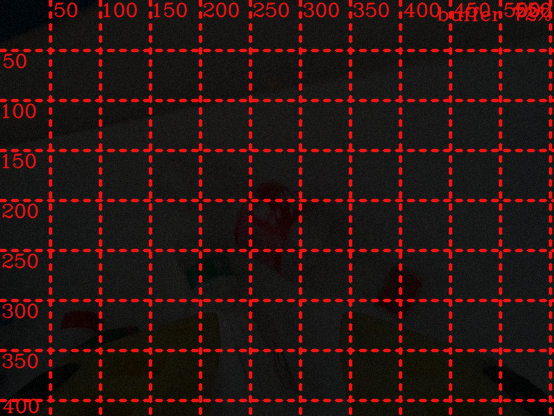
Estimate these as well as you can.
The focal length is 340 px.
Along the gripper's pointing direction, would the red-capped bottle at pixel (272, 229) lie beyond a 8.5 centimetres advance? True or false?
True
